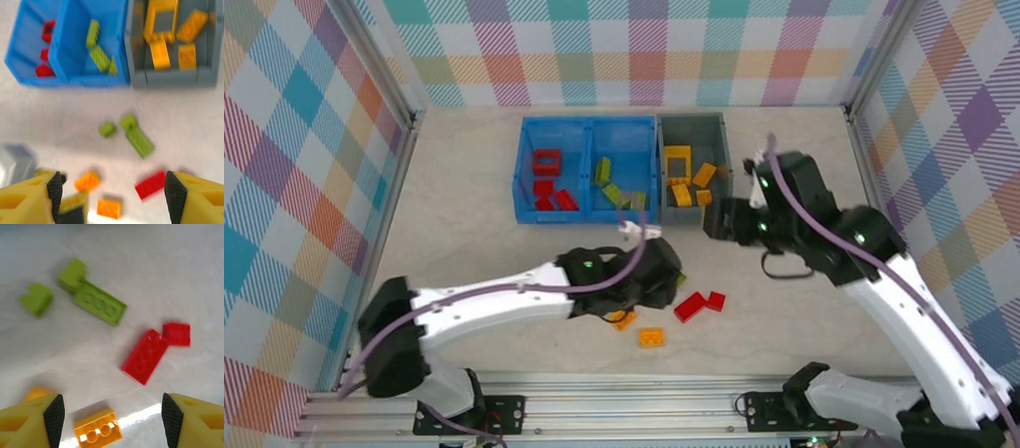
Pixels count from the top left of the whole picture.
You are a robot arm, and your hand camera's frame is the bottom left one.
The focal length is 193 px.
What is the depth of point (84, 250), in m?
0.255
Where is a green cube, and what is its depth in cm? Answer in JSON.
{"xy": [72, 273], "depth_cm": 21.5}
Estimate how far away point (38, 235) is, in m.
0.243
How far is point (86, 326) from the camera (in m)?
0.243
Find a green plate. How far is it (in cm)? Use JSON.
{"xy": [100, 303], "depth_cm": 24.2}
